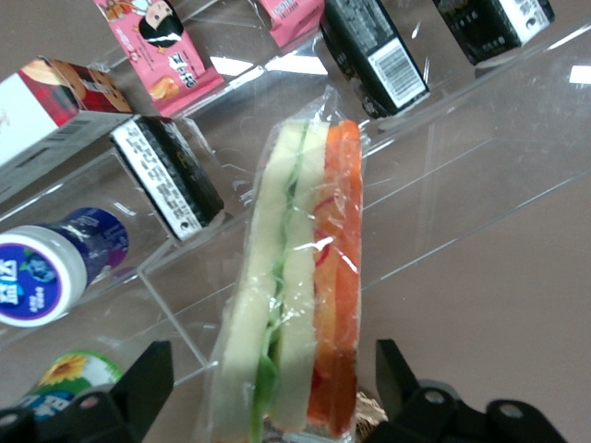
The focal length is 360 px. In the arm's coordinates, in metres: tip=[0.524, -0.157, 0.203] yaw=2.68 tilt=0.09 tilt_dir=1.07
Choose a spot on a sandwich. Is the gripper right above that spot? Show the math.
Sandwich: at (295, 305)
Going straight down, the gripper lands at: (277, 344)
Offset right in the image ~ 0.009 m
Offset up in the image ~ 0.025 m
Image right, in the arm's axes = (cos(yaw), sin(yaw)) = (cos(2.68), sin(2.68)) = (-0.895, 0.445)
Image up, in the arm's axes = (-sin(yaw), cos(yaw)) = (-0.445, -0.895)
Move = offset right * image right + offset up * image up = 0.009 * (-0.895, 0.445) + 0.025 * (-0.445, -0.895) = (-0.019, -0.018) m
Goal = tip + move = (0.524, -0.157) + (-0.019, -0.018) = (0.505, -0.175) m
Distance to move = sqrt((-0.019)**2 + (-0.018)**2) = 0.026 m
Lined up (within 0.02 m)? 0.026 >= 0.02, so no
